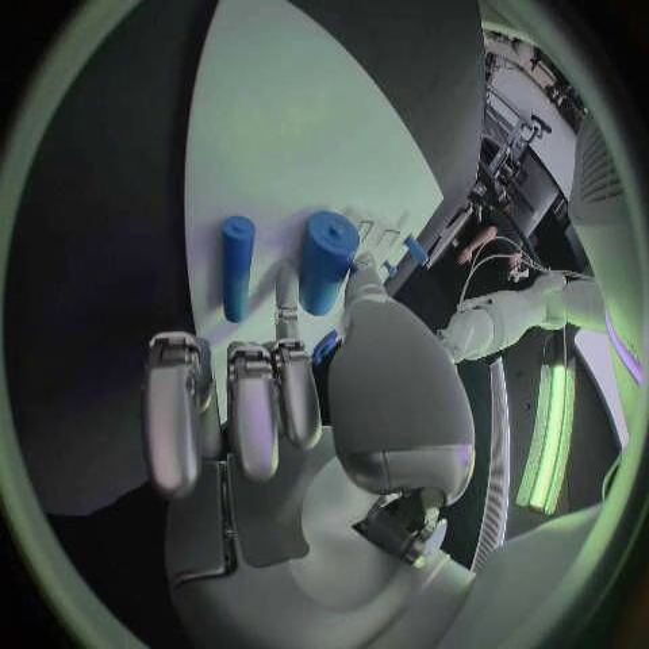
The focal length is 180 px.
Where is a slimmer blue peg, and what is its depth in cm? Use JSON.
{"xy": [237, 265], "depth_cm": 7.3}
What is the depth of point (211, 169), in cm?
5.2
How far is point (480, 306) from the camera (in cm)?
32.5
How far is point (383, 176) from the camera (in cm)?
12.3
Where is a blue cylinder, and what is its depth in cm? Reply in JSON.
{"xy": [325, 261], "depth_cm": 10.8}
